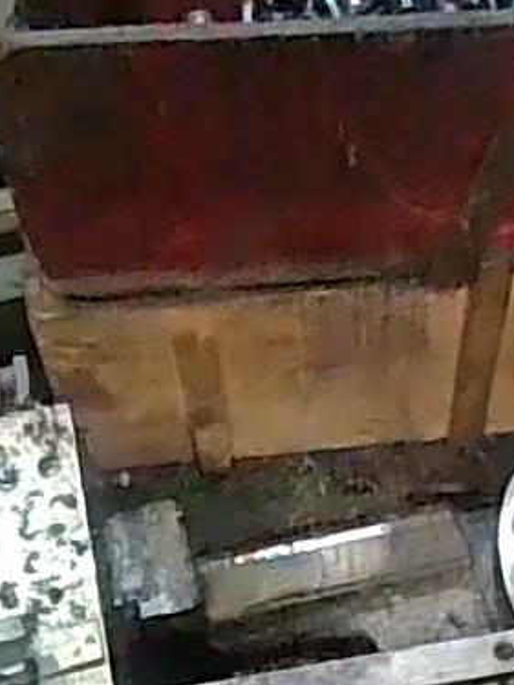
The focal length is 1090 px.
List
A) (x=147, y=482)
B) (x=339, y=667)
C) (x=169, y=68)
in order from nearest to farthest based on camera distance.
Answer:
1. (x=339, y=667)
2. (x=169, y=68)
3. (x=147, y=482)

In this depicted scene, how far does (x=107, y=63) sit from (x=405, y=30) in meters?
0.139

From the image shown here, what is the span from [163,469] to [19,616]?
0.838ft

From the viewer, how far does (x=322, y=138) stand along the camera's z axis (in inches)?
21.59

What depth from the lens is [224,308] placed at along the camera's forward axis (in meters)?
0.635

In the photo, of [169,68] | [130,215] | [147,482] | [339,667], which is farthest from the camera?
[147,482]

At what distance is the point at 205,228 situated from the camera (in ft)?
1.943

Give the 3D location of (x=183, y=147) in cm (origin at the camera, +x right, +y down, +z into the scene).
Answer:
(-3.6, -9.6, 55.7)

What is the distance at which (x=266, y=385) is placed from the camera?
67.8 cm

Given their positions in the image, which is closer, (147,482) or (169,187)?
(169,187)

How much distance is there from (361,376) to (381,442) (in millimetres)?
67

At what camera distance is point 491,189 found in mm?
565

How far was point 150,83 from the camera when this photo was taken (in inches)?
20.90

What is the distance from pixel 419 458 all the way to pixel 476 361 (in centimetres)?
9.6

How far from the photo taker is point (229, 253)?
0.603 meters

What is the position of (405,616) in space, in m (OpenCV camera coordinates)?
(0.076, 0.140, 0.548)

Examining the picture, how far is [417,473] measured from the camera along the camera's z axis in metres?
0.720

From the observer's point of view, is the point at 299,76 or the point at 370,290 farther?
the point at 370,290

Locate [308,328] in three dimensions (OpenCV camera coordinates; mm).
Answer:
(30, -8, 649)

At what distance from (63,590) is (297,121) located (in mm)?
249

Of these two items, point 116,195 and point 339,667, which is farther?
point 116,195

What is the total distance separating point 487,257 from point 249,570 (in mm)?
215

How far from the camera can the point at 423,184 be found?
56.2cm
